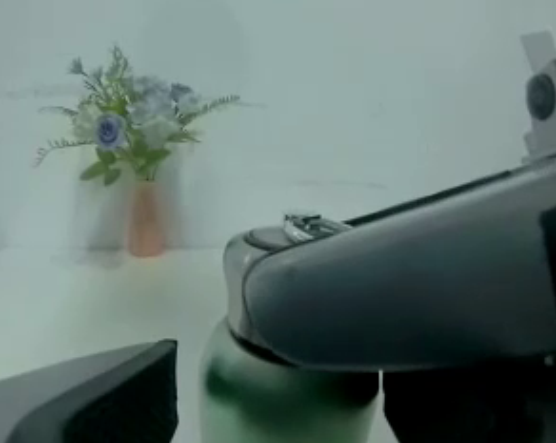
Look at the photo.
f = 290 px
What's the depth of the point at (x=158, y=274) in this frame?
397 mm
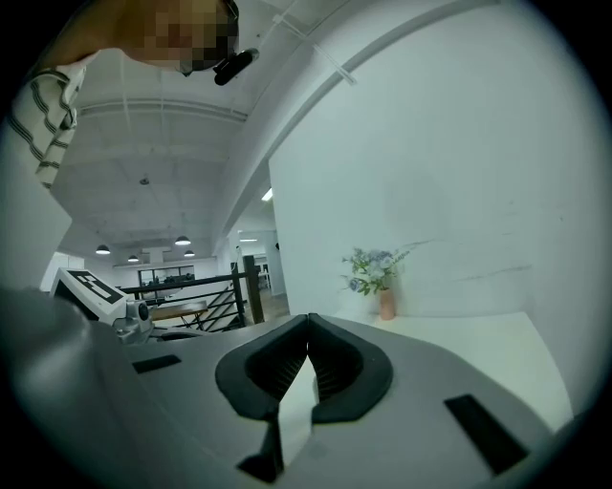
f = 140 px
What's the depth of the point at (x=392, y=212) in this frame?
514 mm
